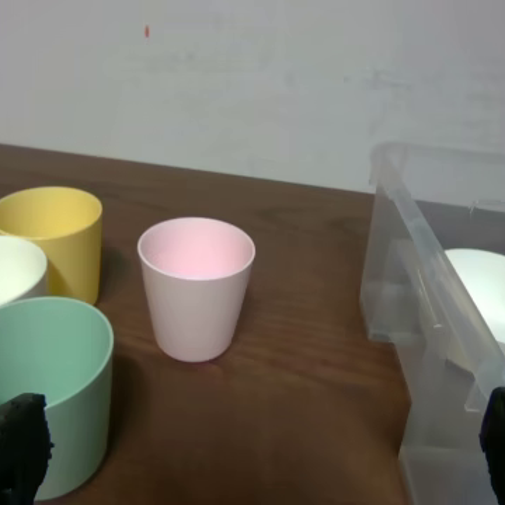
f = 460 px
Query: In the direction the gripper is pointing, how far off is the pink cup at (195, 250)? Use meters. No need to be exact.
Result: 0.24 meters
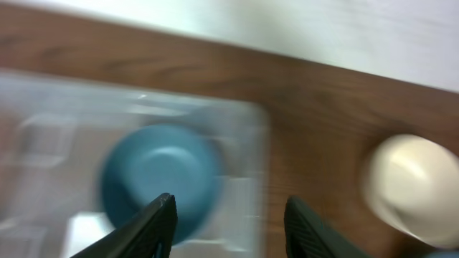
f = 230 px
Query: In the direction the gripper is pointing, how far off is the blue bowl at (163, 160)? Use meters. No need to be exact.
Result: 0.24 meters
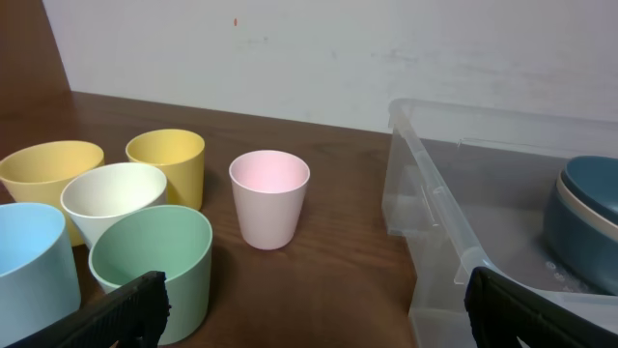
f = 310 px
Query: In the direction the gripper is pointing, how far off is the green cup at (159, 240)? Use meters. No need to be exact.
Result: 0.13 meters
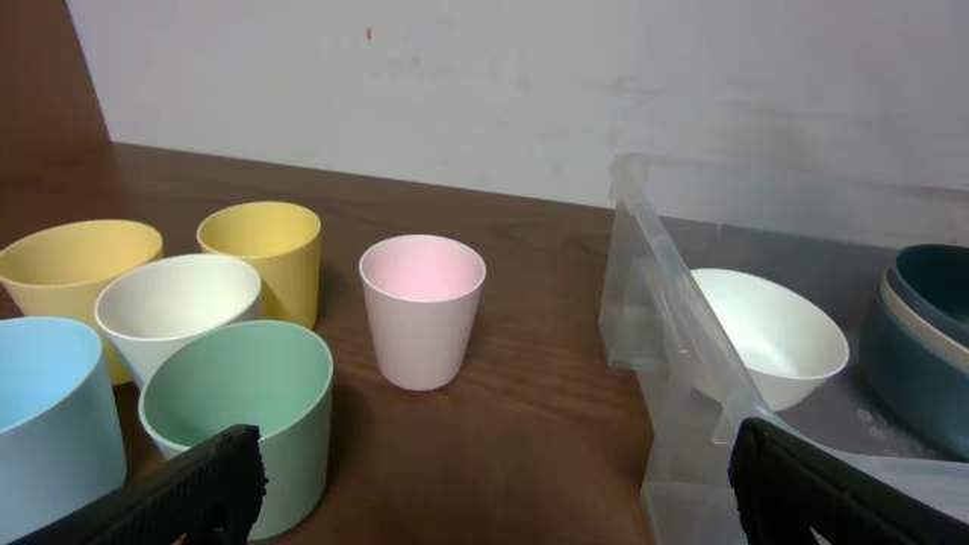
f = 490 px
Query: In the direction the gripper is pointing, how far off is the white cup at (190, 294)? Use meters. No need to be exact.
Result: 0.18 meters
